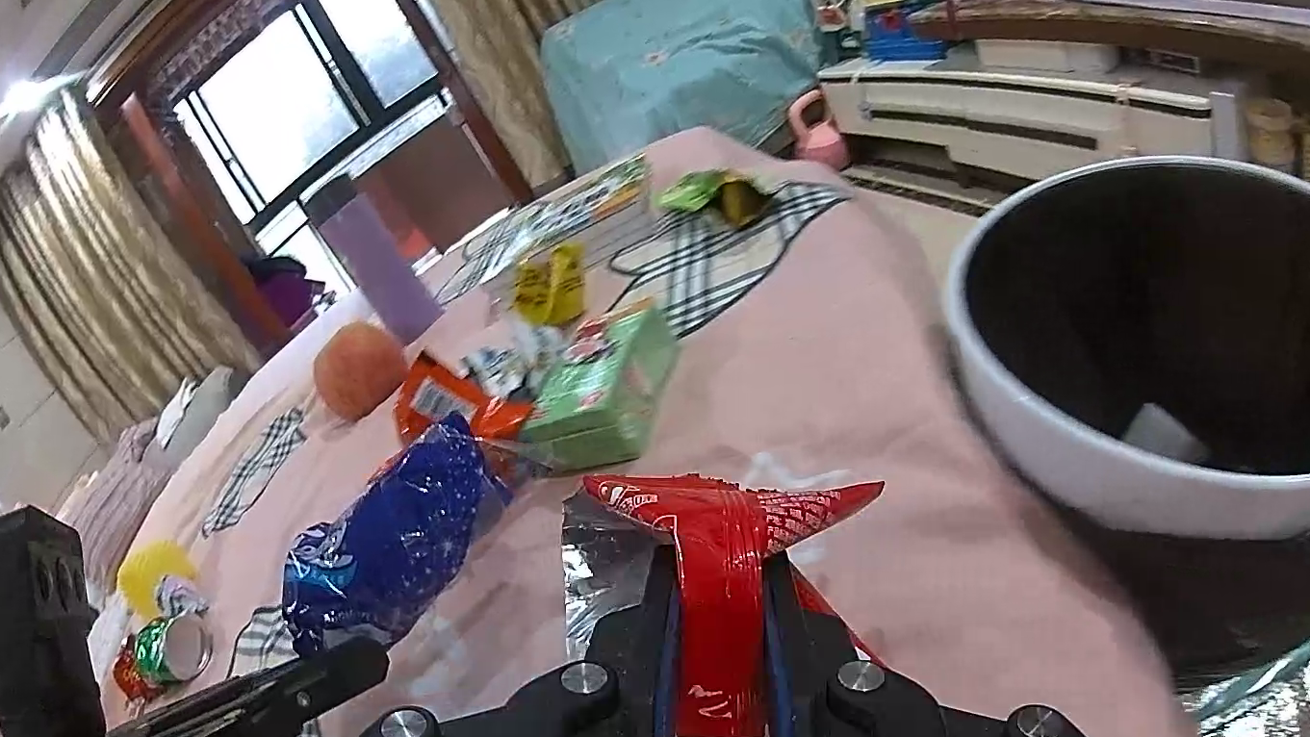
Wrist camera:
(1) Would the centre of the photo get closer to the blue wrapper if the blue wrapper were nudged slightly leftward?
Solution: No
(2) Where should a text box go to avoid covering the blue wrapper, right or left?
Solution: Right
